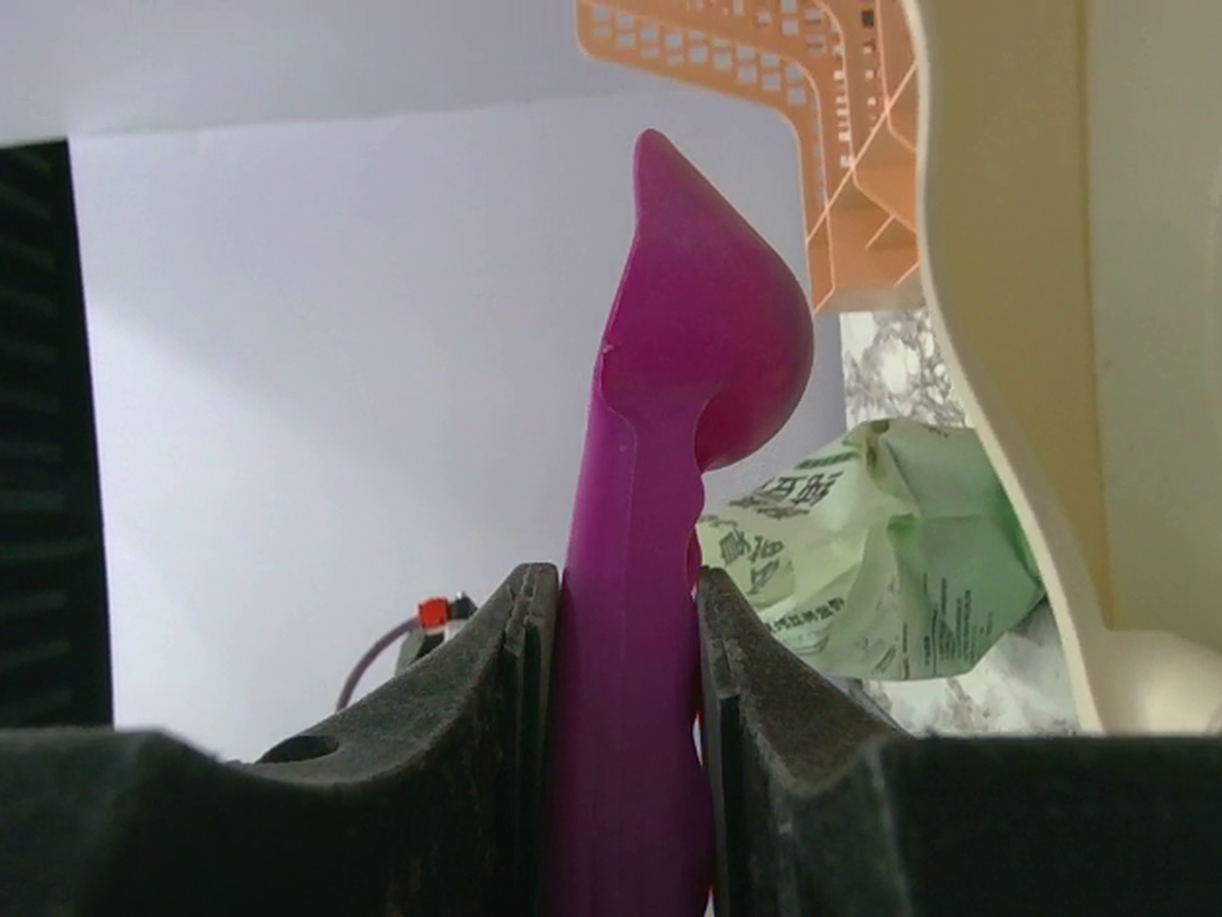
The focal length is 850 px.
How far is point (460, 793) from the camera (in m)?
0.072
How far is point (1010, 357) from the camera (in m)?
0.275
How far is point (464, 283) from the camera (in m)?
1.042
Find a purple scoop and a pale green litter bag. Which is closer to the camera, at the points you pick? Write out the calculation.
Purple scoop: pixel (705, 351), depth ≈ 17.2 cm
Pale green litter bag: pixel (870, 550), depth ≈ 45.0 cm
Comparison: 17.2 < 45.0
Closer: purple scoop
